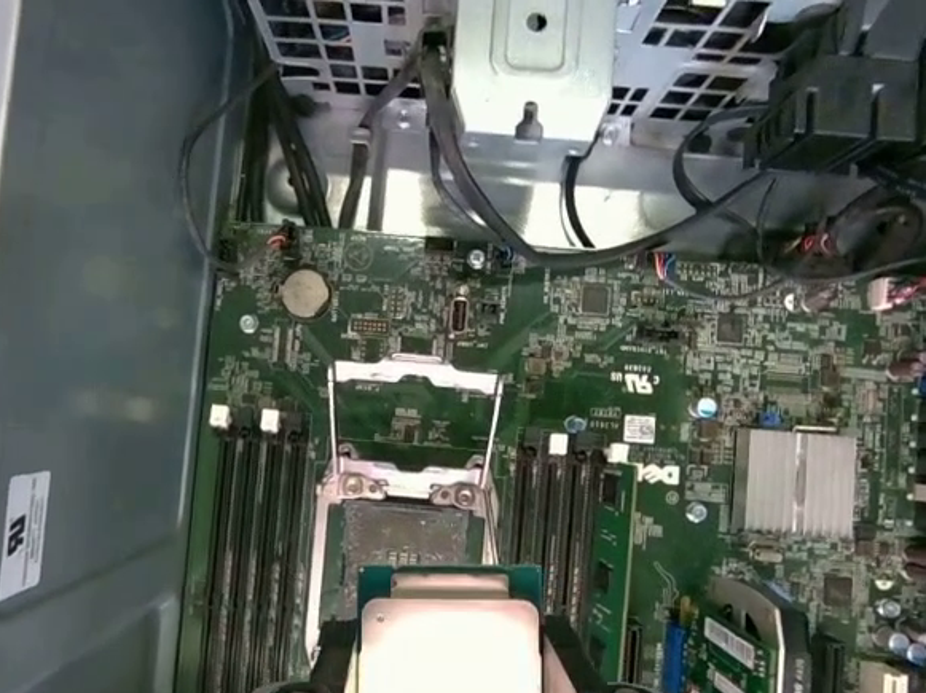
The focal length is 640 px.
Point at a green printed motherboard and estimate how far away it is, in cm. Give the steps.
Pixel: (616, 426)
Edges: (196, 466), (912, 508)
Span in pixels = sqrt((912 - 196)^2 + (508 - 466)^2) = 717 px
True span: about 30.0 cm
Depth = focal length * true span / span in pixels = 640 * 30.0 / 717 = 26.8 cm
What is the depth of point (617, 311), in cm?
26.8
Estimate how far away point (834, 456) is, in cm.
25.3
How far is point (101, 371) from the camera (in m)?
0.188
